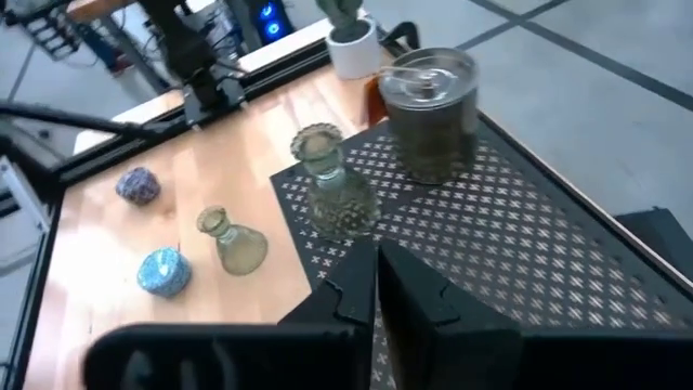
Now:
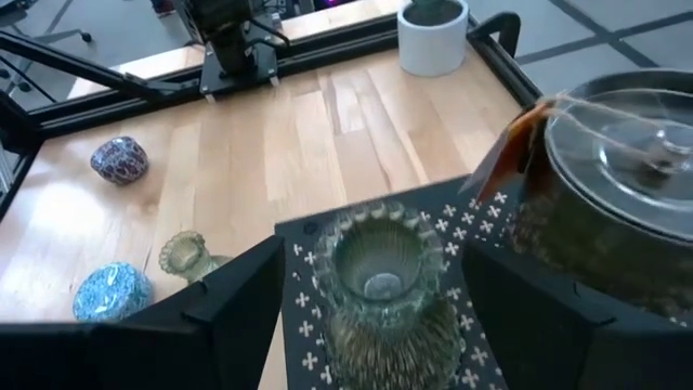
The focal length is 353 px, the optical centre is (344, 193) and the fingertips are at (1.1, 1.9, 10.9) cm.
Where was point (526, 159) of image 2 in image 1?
[384, 104]
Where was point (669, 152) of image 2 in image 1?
[424, 80]
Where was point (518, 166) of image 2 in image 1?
[384, 111]
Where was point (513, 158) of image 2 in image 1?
[375, 101]
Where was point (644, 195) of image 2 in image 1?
[425, 99]
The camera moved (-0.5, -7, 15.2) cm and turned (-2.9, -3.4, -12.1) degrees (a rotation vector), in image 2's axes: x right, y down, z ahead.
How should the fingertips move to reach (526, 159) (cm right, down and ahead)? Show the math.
Match in image 1: (384, 104)
Lens distortion: small
Without the rotation = (384, 104) rotated by (2.9, 3.4, 12.1) degrees = (426, 97)
Parallax in x = 426 - 526 = -100 px
Pixels from centre = 426 - 344 = 82 px
Depth = (focal length * move right - pixels from centre * move ahead) / parallax = (353 * (-0.5) - 82 * 15.2) / (-100) = (-176.5 - 1246.4) / (-100) = -1422.9 / (-100) = 14.2 cm
Right of the camera = (x - centre x) * depth / focal length = (526 - 344) * 14.2 / 353 = 7.3 cm
Down from the camera = (y - centre y) * depth / focal length = (159 - 193) * 14.2 / 353 = -1.4 cm
From the fingertips = (right, down, depth) - fingertips = (7.3, -1.4, 14.2) - (1.1, 1.9, 10.9) = (6.2, -3.3, 3.3) cm
Between the fingers? no
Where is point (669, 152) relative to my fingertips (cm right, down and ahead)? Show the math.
Match in image 1: (424, 80)
Lens distortion: small
Without the rotation = (424, 80) rotated by (2.9, 3.4, 12.1) degrees = (472, 80)
Parallax in x = 472 - 669 = -197 px
Pixels from centre = 472 - 344 = 128 px
Depth = (focal length * move right - pixels from centre * move ahead) / parallax = (353 * (-0.5) - 128 * 15.2) / (-197) = (-176.5 - 1945.6) / (-197) = -2122.1 / (-197) = 10.8 cm
Right of the camera ≈ 10.1 cm
Down from the camera ≈ -1.3 cm
From the fingertips = (right, down, depth) - fingertips = (10.1, -1.3, 10.8) - (1.1, 1.9, 10.9) = (9.0, -3.2, -0.1) cm
Between the fingers? no
